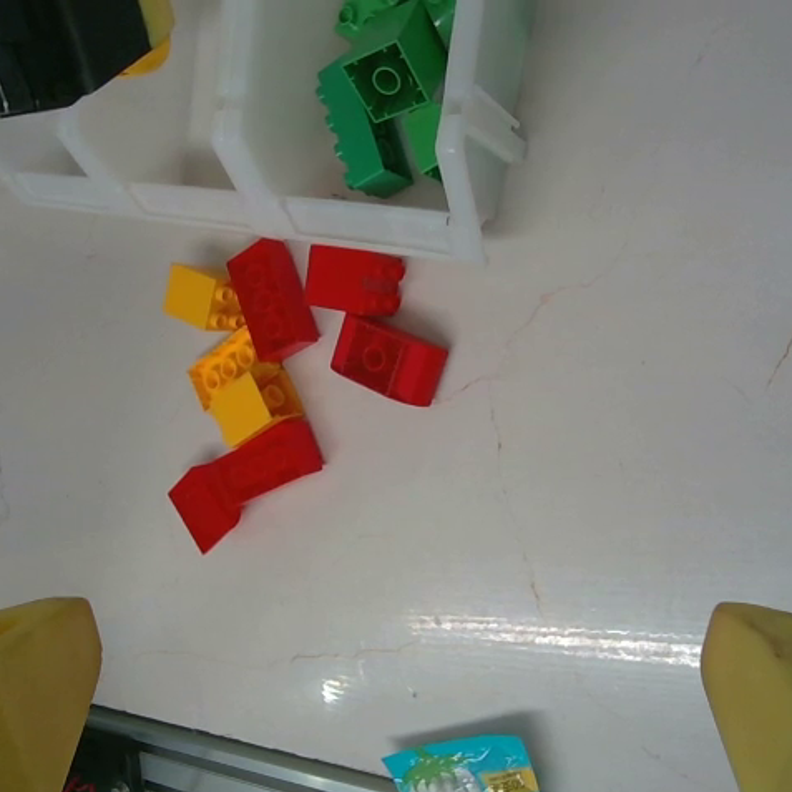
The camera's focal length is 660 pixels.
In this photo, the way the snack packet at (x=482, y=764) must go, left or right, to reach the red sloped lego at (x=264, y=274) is left.
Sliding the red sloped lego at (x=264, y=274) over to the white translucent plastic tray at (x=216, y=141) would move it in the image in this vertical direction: up.
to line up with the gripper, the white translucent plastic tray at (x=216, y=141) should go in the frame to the right.
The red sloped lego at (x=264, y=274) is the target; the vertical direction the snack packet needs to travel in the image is up.
